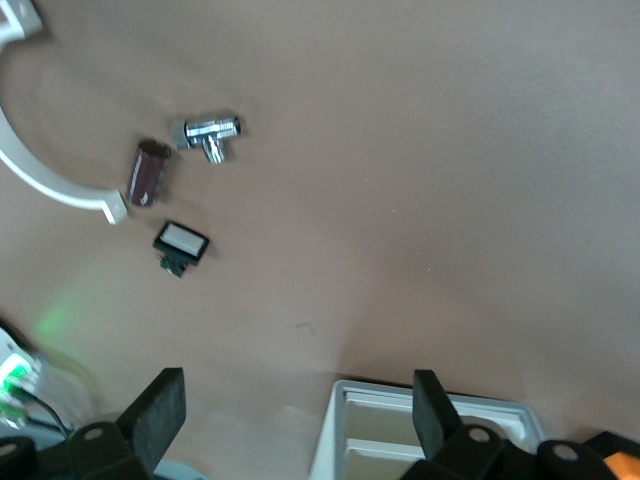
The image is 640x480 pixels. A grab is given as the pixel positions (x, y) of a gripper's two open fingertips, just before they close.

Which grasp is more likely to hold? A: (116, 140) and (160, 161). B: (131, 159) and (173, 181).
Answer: B

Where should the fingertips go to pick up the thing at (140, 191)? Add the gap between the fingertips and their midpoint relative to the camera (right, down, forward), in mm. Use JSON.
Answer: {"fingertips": [[127, 159], [176, 182]], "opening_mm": 49, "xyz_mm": [-165, -70, 373]}

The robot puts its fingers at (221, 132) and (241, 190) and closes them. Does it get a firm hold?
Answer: No

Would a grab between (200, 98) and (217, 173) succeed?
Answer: Yes

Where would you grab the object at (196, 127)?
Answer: [[204, 104], [217, 168]]

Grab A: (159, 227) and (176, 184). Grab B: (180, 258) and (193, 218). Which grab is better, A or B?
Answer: B

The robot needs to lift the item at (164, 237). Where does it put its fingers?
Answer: [[151, 228], [218, 245]]

